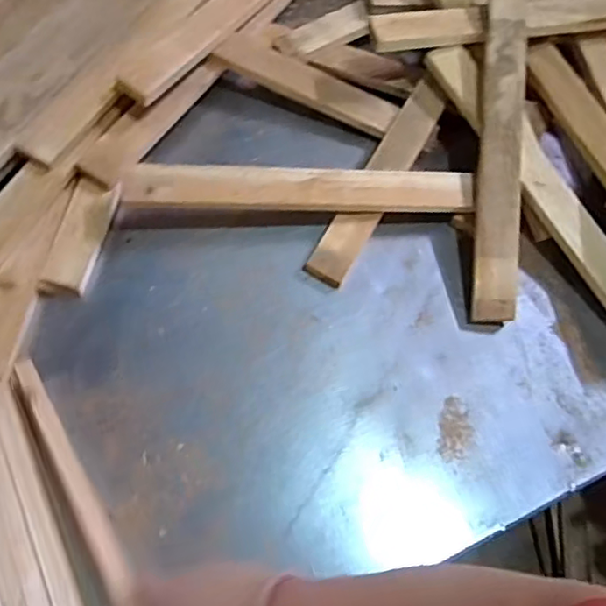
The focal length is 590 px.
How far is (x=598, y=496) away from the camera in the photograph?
141.7 cm

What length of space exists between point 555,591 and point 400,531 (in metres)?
0.265

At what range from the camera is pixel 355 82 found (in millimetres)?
865

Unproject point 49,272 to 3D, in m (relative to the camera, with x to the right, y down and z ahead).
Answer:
(-0.300, -0.037, 0.699)

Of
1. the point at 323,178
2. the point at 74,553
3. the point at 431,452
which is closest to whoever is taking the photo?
the point at 74,553

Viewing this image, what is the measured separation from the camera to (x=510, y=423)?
27.37 inches

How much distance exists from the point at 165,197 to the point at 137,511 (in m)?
0.350

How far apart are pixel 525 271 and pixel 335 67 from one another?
401 mm

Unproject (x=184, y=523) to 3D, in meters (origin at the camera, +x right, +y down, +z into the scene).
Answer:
(-0.119, 0.222, 0.605)

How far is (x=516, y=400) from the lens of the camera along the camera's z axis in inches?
28.00

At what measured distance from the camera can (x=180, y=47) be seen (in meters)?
0.788

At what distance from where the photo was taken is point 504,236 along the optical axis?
0.748 metres

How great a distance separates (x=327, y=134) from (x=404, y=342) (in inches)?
13.18

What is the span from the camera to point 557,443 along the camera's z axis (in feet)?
2.274

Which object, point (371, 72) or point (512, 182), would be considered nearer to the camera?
point (512, 182)

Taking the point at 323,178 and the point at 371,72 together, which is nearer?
the point at 323,178

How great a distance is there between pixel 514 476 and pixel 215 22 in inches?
28.04

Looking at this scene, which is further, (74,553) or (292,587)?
(74,553)

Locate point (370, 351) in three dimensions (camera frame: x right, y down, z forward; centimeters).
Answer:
(8.3, 5.7, 71.8)

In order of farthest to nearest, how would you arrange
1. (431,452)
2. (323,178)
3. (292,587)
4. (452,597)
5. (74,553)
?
(323,178)
(431,452)
(74,553)
(292,587)
(452,597)

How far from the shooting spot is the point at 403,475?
65.8cm

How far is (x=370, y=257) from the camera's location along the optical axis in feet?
2.516

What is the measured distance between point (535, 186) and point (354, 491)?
45.8 centimetres
